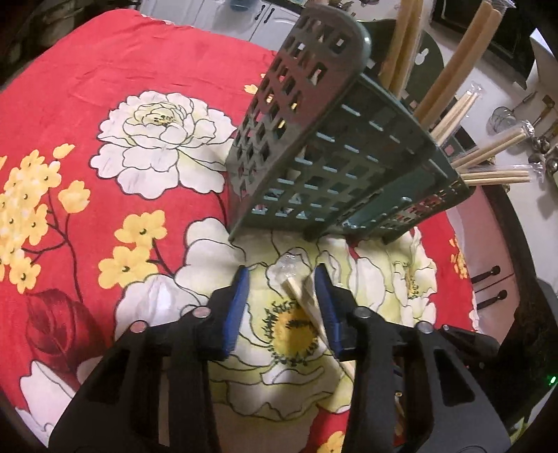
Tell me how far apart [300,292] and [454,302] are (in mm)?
298

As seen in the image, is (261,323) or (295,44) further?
(261,323)

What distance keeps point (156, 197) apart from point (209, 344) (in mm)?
84

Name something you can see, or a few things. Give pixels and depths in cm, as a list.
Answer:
- slotted green caddy (334, 153): 8.0 cm

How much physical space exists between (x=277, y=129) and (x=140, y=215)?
83 millimetres

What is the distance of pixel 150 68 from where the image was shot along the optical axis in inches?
5.95

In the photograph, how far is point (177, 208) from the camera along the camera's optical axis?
0.111m

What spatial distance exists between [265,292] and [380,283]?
0.107m

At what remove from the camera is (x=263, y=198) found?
101mm

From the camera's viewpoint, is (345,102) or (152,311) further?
(152,311)

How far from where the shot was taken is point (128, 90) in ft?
0.414

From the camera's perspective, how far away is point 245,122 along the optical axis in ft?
0.407

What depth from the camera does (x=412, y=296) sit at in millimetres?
182

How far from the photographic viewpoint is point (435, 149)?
77 millimetres

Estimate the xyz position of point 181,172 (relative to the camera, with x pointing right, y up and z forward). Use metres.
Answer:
(-0.061, 0.031, 0.122)

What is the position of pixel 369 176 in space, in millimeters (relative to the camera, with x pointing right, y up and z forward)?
(45, 22, 98)

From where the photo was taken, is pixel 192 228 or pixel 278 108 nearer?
pixel 278 108

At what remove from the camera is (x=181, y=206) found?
0.113m
